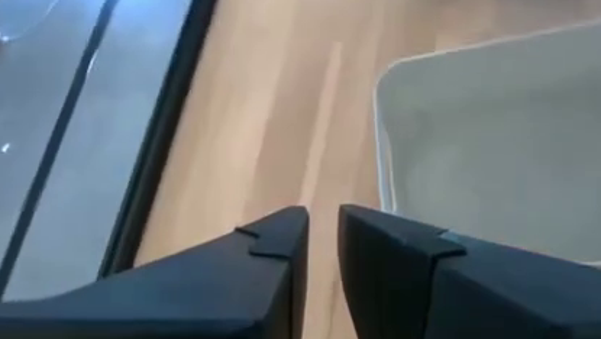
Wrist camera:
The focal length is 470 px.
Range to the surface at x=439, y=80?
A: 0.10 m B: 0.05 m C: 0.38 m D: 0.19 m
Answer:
C: 0.38 m
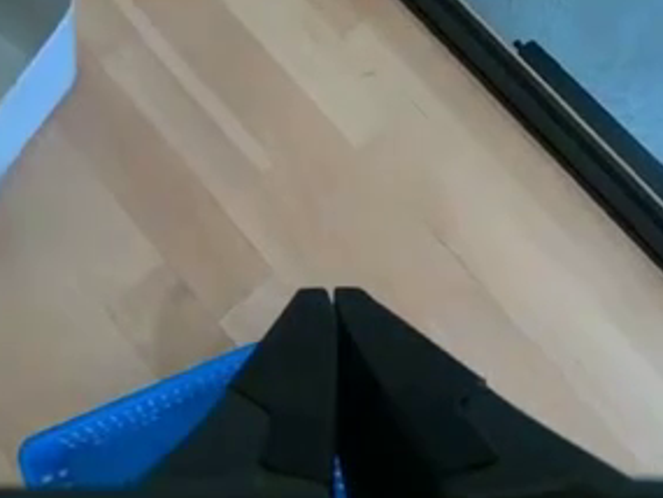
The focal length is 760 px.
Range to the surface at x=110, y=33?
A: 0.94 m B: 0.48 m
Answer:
B: 0.48 m
